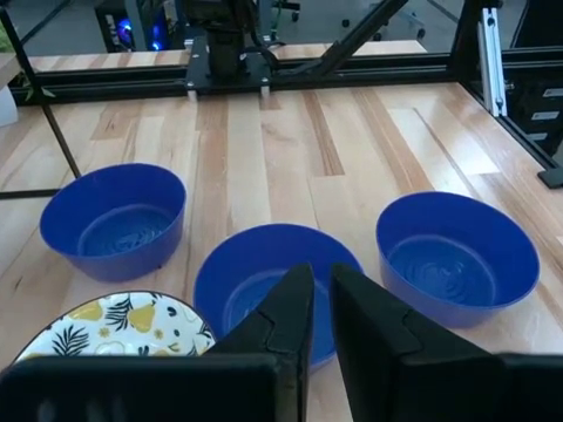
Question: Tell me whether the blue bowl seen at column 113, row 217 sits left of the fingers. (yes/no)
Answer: Yes.

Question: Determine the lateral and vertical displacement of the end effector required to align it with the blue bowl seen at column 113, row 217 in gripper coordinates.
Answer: It's 19.2 centimetres left and 8.0 centimetres down in the gripper's frame.

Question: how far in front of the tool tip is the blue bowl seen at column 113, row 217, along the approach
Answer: 26.9 centimetres in the pointing direction.

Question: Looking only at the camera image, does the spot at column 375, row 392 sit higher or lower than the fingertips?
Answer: In the camera image, the spot at column 375, row 392 appears lower than the fingertips.

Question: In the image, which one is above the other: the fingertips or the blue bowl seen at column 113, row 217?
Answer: The blue bowl seen at column 113, row 217 appears above the fingertips in the image.

